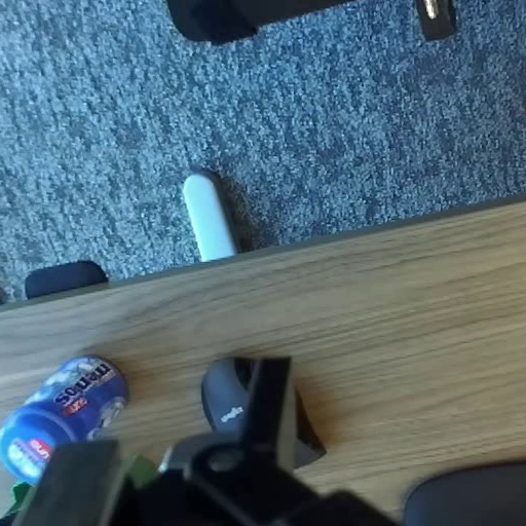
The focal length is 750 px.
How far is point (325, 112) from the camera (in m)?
1.217
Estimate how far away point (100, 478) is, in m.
0.106
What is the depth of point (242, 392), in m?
0.545
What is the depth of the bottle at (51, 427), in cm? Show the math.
Actual span: about 10.3 cm
Endpoints: (8, 469), (114, 366)
Span in the image = sqrt((114 - 8)^2 + (469 - 366)^2) = 148 px
Depth = focal length * actual span / span in the image = 750 * 10.3 / 148 = 52.2 cm
